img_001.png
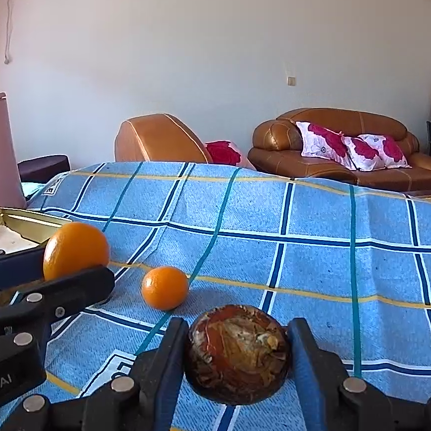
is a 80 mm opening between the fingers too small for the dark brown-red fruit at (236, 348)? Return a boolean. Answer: false
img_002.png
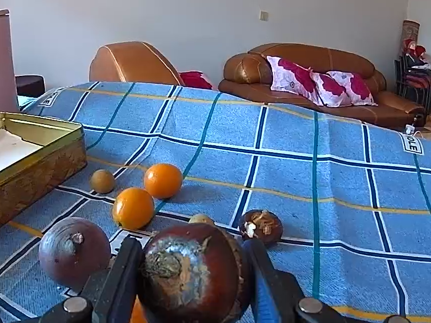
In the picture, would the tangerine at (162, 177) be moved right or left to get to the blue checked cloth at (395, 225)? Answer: right
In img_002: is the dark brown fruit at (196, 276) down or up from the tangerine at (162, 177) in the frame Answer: down
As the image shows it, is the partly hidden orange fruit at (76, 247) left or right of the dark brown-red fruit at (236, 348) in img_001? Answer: left
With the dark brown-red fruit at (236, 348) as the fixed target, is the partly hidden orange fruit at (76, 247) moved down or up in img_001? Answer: down
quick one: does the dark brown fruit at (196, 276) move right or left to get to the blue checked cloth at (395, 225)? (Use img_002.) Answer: right
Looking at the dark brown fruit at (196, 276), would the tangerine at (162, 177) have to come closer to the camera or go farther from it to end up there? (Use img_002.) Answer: closer
